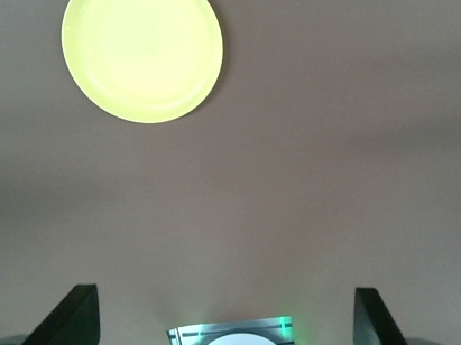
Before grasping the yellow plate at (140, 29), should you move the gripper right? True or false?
false
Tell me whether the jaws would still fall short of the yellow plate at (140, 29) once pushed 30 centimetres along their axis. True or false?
true
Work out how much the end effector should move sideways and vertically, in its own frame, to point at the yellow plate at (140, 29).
12.4 centimetres to the left and 14.8 centimetres up
